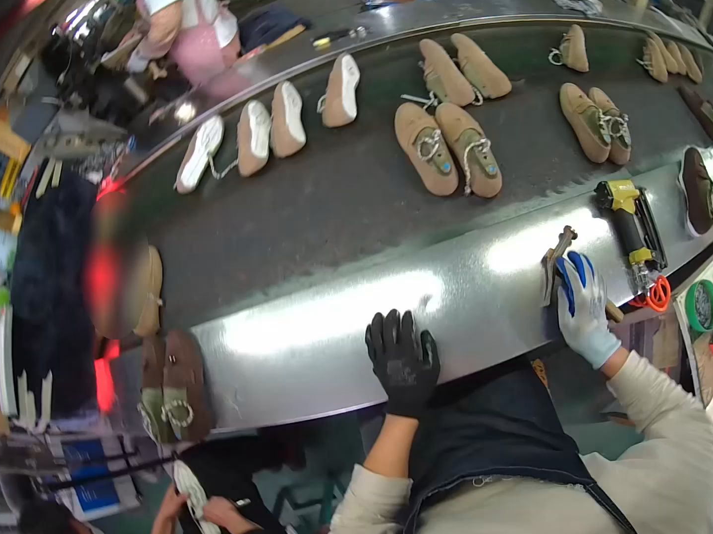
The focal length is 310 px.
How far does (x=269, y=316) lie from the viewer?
1.824 feet

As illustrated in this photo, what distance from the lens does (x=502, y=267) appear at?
47.6 centimetres

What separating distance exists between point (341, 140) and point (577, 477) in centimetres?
74.1

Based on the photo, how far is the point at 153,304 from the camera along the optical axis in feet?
2.127

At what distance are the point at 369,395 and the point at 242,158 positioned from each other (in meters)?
0.596

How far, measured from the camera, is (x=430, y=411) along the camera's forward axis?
1.655ft

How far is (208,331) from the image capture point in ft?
1.905

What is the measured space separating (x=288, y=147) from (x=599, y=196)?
27.23 inches

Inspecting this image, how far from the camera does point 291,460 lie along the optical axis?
102.9 cm

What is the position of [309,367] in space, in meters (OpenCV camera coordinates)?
(-0.084, 0.177, 0.511)

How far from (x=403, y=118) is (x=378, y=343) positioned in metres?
0.459

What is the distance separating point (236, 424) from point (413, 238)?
51.1 cm

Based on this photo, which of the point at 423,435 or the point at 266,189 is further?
the point at 266,189

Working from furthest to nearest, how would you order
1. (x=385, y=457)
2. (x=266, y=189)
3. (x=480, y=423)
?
(x=266, y=189)
(x=480, y=423)
(x=385, y=457)

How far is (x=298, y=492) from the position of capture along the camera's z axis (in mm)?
1000

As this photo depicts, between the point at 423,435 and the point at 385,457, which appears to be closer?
the point at 385,457

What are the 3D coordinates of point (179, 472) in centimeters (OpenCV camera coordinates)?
(-49.3, 56.3, 59.1)

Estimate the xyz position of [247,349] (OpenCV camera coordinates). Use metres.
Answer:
(-0.212, 0.158, 0.547)

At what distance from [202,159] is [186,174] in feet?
0.208

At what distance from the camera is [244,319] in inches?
22.30

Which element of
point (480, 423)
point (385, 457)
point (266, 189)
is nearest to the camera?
point (385, 457)

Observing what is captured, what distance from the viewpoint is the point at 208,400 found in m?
0.548
